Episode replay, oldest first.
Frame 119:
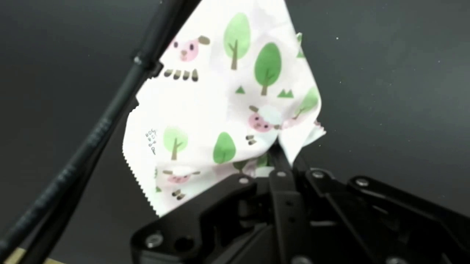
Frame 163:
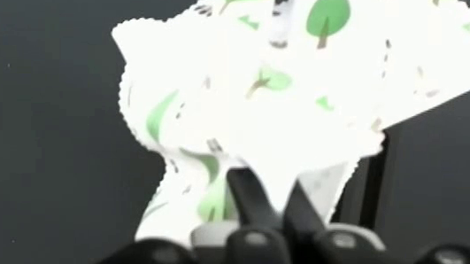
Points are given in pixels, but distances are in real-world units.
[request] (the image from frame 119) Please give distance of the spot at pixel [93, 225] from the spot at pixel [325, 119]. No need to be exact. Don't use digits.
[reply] sixteen inches
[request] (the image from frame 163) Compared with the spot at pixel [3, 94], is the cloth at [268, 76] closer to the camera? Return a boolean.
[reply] true
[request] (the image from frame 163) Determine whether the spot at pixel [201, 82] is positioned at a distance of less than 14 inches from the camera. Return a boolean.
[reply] true
